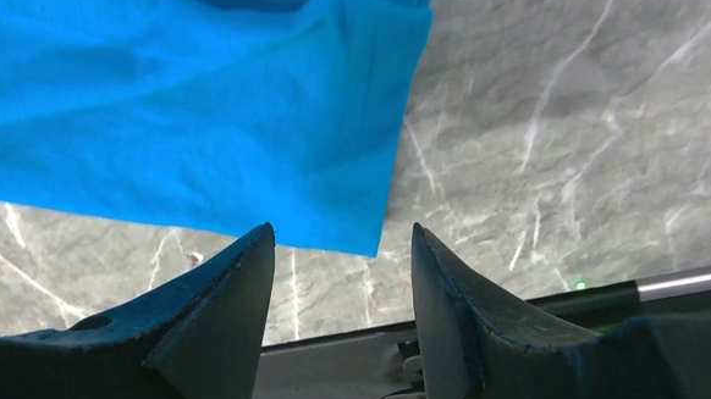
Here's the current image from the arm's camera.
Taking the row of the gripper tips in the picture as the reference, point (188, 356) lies below it.
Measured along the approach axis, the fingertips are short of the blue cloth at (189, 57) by 2 inches.
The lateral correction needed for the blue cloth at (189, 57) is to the left.
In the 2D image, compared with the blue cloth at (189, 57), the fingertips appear lower.
